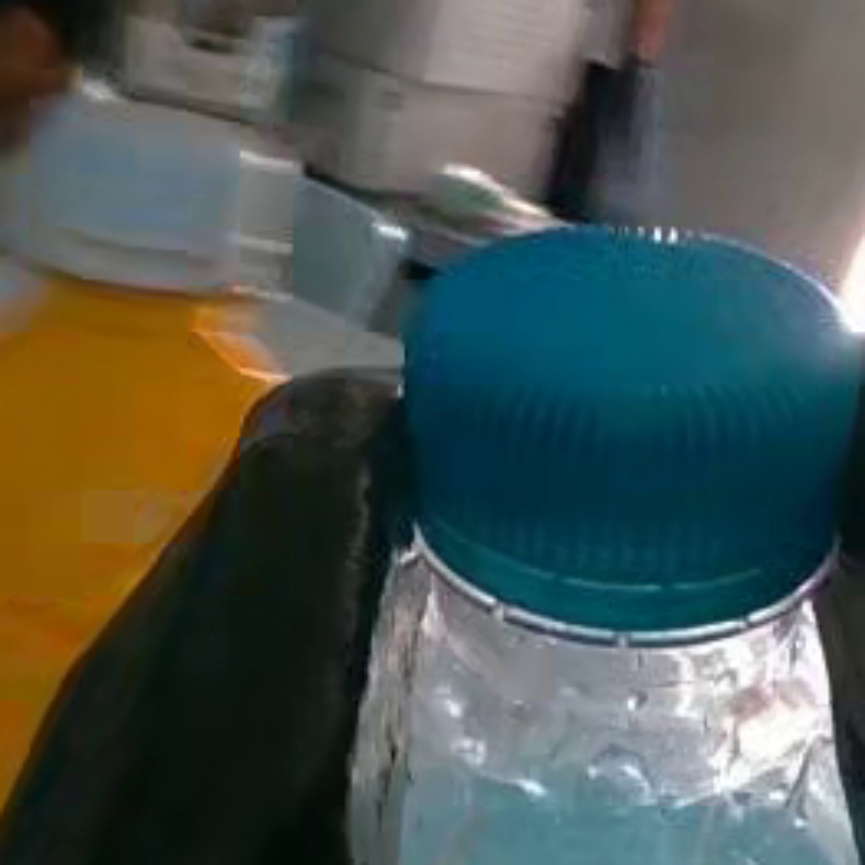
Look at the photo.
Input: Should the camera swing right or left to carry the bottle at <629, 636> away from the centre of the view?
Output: left
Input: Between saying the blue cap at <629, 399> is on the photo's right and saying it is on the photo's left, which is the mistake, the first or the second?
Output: the second
